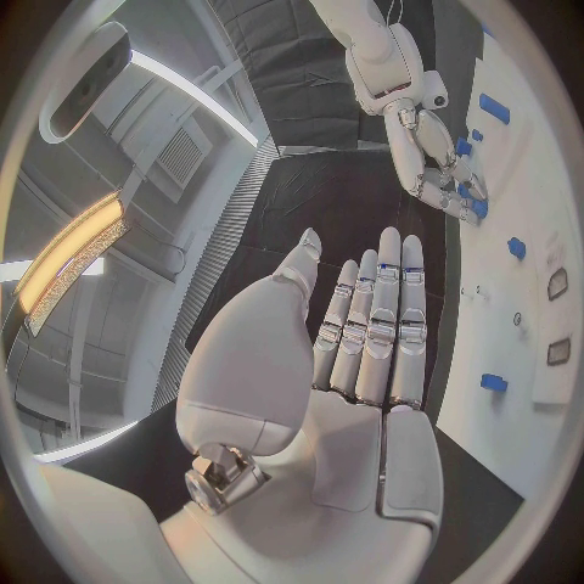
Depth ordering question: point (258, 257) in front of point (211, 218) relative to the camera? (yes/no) Yes
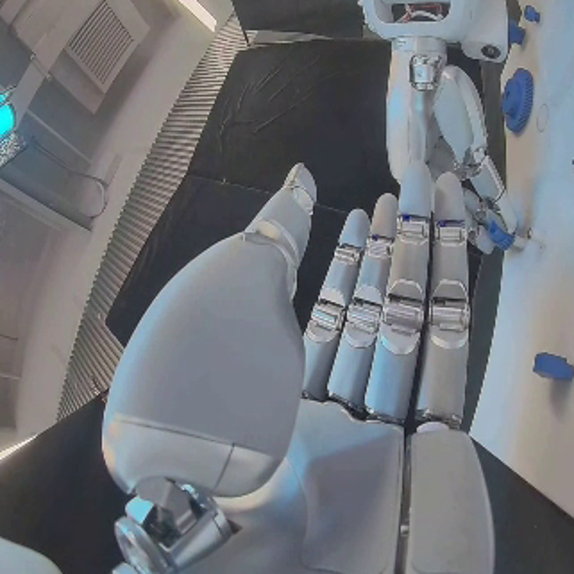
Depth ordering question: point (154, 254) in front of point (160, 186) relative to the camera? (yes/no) Yes
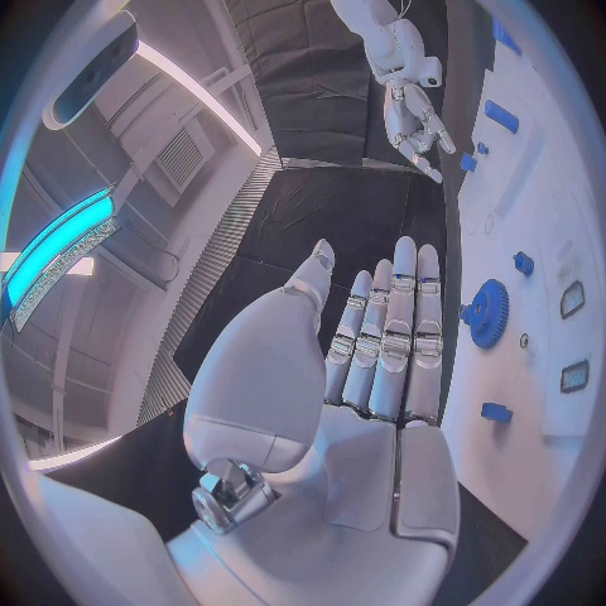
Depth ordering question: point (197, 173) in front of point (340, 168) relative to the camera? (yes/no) No
